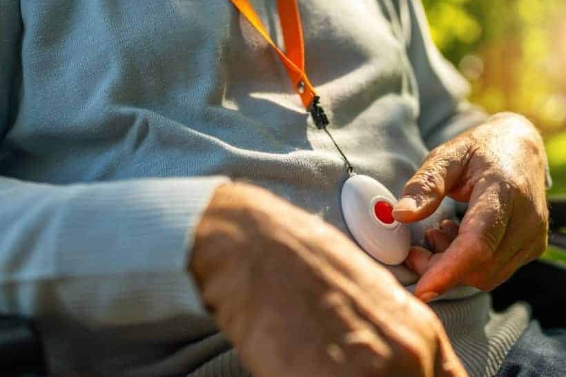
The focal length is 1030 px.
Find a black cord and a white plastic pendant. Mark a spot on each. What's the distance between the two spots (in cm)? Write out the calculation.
Black cord: pixel (341, 152), depth ≈ 62.5 cm
White plastic pendant: pixel (374, 219), depth ≈ 59.8 cm
Gap across the image ≈ 4.6 cm
Depth gap = 62.5 − 59.8 = 2.7 cm
Straight-line distance = √(gap across the image² + depth gap²) = √(4.6² + 2.7²) = 5.3 cm
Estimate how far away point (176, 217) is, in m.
0.46
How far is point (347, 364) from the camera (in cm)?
43.3
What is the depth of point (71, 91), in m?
0.58
